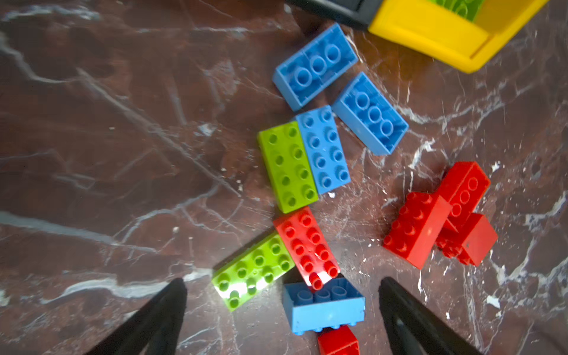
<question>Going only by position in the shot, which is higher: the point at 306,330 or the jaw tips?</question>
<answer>The jaw tips.</answer>
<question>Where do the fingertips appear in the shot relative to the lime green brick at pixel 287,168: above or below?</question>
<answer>Below.</answer>
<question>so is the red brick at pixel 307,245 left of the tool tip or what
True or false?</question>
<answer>False.</answer>
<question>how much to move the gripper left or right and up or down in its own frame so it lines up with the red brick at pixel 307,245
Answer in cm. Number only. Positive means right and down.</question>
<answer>[2.1, 3.6]</answer>
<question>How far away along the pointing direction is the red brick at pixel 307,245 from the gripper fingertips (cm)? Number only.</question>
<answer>6.2</answer>
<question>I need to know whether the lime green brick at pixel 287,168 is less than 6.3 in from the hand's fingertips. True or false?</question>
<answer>True.</answer>
